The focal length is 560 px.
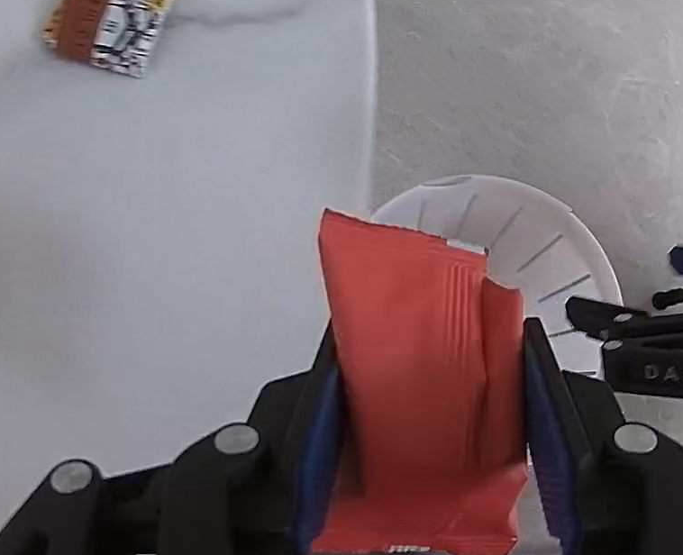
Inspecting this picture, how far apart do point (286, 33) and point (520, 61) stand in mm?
1024

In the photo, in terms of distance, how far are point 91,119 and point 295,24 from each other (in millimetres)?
107

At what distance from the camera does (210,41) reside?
0.242 m

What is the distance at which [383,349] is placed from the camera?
0.105 m

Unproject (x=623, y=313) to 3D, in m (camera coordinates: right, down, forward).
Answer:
(0.126, 0.019, 0.229)

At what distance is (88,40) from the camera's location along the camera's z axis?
0.747 ft

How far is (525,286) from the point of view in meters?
0.581

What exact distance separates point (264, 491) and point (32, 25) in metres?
0.279

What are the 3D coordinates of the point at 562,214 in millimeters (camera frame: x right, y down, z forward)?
(194, -53, 460)

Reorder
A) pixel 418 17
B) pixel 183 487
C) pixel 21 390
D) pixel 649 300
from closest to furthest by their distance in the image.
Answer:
pixel 183 487, pixel 21 390, pixel 649 300, pixel 418 17

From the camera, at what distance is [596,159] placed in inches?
41.76

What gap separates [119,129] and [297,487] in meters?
0.203

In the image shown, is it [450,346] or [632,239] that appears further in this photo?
[632,239]

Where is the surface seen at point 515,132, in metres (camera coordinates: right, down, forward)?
(0.354, -0.294, 1.067)

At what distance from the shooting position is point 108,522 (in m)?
0.074

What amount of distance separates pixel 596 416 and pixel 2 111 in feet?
0.918

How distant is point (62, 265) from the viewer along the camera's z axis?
218 millimetres

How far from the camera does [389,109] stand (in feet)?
3.506

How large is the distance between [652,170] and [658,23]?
0.454 metres

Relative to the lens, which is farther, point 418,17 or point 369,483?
point 418,17

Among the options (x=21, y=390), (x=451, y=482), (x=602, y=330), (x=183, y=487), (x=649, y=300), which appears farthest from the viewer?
(x=649, y=300)

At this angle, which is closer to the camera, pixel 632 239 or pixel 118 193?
pixel 118 193

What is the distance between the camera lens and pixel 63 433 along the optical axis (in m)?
0.203
